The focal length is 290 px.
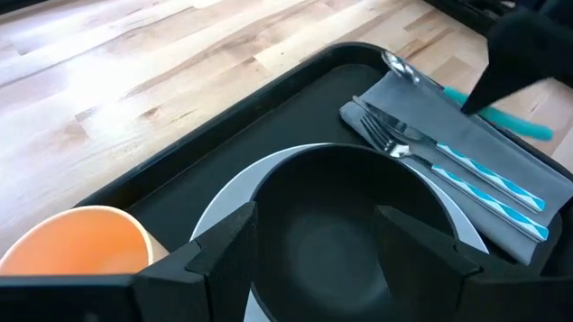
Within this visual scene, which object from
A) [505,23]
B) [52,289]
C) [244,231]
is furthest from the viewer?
[505,23]

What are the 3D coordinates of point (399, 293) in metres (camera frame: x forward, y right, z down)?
(0.085, 0.034, 0.039)

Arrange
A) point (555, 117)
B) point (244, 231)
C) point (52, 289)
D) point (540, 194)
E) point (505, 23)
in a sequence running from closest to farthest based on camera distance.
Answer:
point (52, 289) → point (244, 231) → point (505, 23) → point (540, 194) → point (555, 117)

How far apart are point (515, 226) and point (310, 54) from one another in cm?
32.8

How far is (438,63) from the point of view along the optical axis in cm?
44.7

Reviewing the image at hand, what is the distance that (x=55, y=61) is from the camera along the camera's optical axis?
38.0 centimetres

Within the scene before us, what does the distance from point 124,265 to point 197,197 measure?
9.1 centimetres

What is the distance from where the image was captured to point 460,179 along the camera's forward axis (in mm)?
306

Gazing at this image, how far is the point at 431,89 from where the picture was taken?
0.369m

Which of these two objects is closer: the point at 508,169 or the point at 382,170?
the point at 382,170

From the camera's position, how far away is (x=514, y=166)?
0.323 meters

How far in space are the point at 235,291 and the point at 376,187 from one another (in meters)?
0.215

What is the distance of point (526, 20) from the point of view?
0.216m

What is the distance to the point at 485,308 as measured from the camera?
53 millimetres

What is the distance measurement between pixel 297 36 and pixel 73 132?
32.5 cm

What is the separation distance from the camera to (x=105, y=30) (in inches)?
16.42

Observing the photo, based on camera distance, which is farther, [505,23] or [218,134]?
[218,134]

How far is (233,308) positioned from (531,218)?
34.6 cm

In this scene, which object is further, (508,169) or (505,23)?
(508,169)

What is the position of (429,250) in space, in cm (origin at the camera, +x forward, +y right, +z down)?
(6.9, 3.5, 2.2)

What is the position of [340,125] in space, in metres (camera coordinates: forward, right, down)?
(0.363, 0.067, -0.044)

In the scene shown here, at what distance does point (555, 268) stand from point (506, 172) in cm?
10.2

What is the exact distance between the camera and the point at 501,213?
0.287 metres
